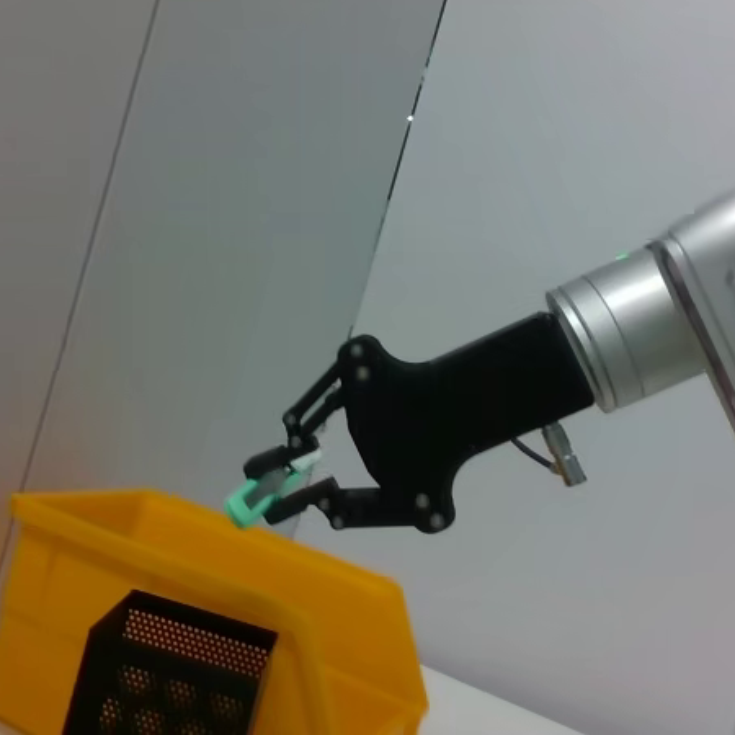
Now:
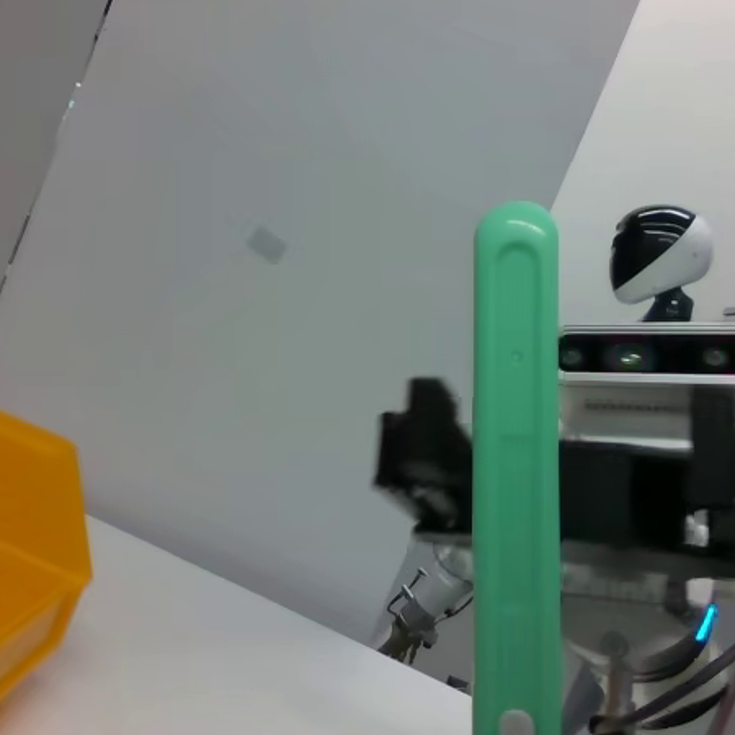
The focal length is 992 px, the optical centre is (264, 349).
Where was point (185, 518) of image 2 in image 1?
[509, 665]
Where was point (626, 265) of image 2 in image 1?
out of view
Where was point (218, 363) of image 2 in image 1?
[523, 510]
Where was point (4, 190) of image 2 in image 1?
[315, 370]
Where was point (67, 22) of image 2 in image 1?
[357, 222]
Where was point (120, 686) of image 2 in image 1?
out of view
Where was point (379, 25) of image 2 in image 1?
[644, 179]
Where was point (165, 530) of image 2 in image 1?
[491, 677]
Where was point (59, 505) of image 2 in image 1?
[393, 641]
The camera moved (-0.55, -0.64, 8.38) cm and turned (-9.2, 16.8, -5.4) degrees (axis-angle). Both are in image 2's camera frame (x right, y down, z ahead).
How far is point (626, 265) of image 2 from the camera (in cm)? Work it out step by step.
Same point in image 1: out of view, so can't triangulate
Depth by eye ≈ 204.2 cm
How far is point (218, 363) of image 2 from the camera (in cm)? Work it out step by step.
Same point in image 1: (523, 510)
Lens distortion: small
Without the rotation = (523, 510) rotated by (9.2, -16.8, 5.4) degrees = (217, 355)
Shift in y = 355 − 363 = -8 px, too small to triangulate
Depth by eye ≈ 82.9 cm
